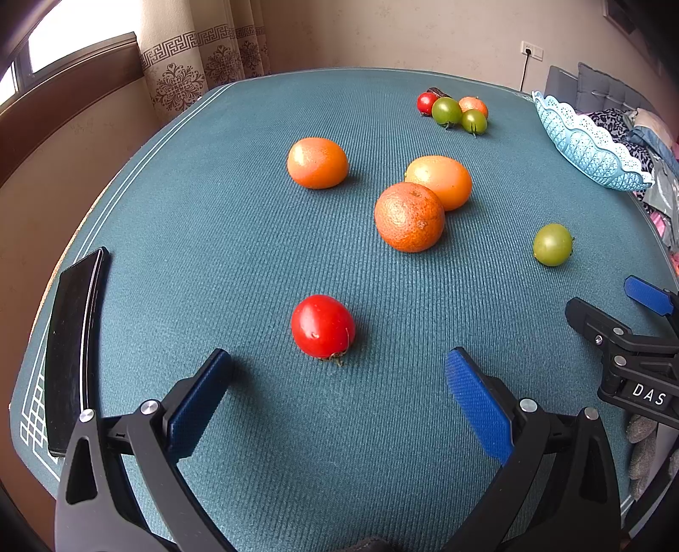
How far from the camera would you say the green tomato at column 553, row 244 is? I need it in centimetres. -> 12.0 centimetres.
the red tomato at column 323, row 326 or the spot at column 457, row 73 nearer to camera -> The red tomato at column 323, row 326.
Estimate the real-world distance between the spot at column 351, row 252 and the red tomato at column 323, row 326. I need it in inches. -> 2.3 inches.
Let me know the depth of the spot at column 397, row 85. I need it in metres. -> 0.338 metres.
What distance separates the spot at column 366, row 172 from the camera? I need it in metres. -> 0.189 metres.
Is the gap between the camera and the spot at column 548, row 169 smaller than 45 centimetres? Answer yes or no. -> Yes.
